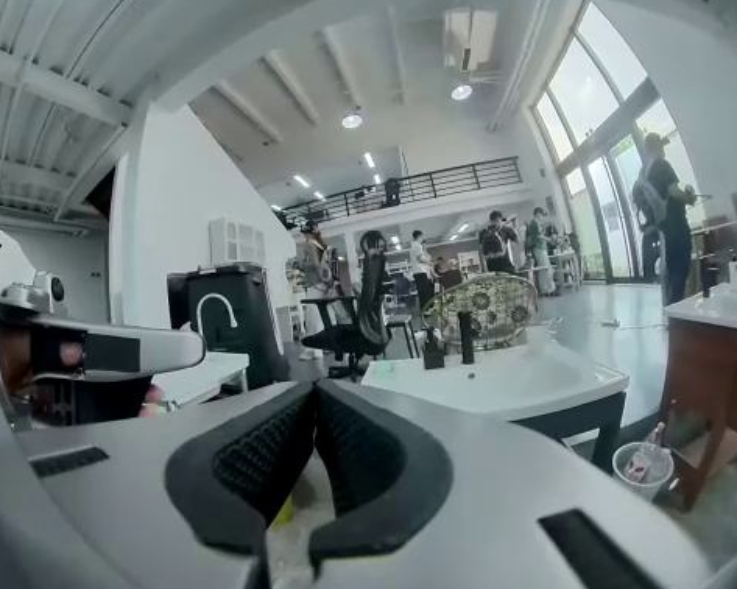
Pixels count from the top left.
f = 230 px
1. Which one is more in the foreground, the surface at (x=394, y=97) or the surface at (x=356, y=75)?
The surface at (x=356, y=75).
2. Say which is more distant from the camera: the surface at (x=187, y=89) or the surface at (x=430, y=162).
The surface at (x=430, y=162).
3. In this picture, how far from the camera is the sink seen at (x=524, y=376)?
0.63 metres.
